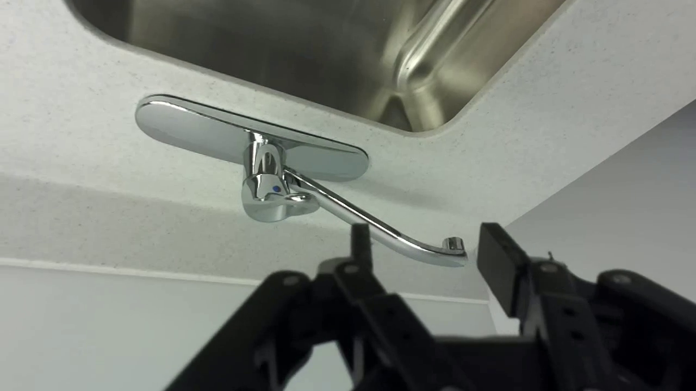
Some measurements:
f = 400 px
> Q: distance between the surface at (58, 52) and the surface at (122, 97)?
around 57 mm
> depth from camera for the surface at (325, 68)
around 516 mm
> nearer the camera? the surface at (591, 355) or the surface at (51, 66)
the surface at (591, 355)
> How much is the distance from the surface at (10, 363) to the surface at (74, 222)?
around 145 mm
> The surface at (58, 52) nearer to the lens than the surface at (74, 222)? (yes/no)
yes
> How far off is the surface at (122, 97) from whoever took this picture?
around 372 mm
